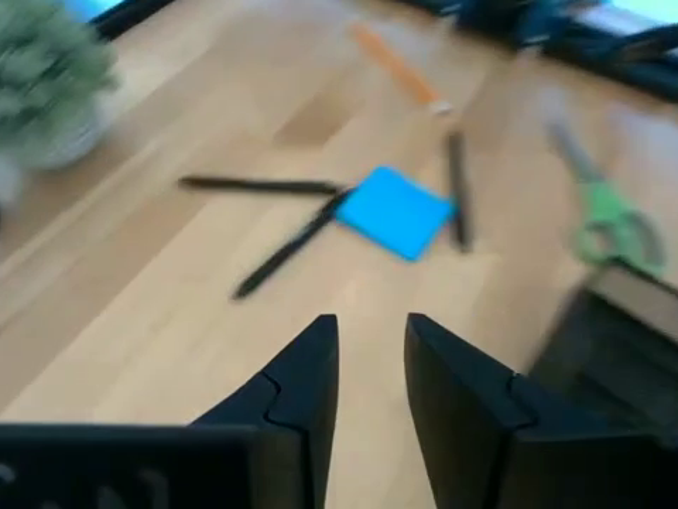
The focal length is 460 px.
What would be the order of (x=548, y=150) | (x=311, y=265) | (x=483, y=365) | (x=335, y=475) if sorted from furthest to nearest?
(x=548, y=150), (x=311, y=265), (x=335, y=475), (x=483, y=365)

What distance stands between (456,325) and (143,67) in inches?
16.40

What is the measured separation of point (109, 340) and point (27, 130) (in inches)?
6.43

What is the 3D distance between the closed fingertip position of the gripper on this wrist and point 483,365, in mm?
33

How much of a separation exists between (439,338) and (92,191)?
375 millimetres

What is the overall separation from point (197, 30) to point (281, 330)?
0.400 meters

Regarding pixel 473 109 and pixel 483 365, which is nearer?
pixel 483 365

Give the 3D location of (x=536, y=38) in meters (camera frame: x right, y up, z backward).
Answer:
(0.239, 0.263, -0.568)

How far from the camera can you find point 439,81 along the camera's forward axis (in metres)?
0.532

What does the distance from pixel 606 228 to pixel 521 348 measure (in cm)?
15.7

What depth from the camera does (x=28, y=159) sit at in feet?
1.195

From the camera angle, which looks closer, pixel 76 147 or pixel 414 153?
pixel 76 147

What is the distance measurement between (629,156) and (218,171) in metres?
0.424

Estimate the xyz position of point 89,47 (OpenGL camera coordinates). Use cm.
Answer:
(-18.9, 15.7, -33.6)

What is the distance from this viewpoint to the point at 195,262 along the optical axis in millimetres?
358

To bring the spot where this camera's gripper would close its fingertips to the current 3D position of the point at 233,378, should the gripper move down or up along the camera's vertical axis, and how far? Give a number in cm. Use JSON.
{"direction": "down", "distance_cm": 6.5}

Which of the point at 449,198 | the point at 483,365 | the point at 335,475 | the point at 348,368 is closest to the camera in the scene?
the point at 483,365

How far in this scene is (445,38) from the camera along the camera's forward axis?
0.585 meters

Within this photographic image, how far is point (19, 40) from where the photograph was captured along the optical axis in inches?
11.69

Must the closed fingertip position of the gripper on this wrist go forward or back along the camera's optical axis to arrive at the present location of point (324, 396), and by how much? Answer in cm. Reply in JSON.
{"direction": "back", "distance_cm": 3.6}

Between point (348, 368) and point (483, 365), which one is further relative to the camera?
point (348, 368)

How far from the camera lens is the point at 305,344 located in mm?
87

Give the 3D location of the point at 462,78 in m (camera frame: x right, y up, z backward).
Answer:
(0.143, 0.205, -0.540)

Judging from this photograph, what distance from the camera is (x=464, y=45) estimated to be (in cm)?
57.8

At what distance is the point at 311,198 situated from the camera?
409mm

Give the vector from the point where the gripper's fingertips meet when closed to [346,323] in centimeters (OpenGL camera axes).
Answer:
(0.0, -3.1, -23.6)

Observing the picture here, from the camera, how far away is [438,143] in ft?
1.546
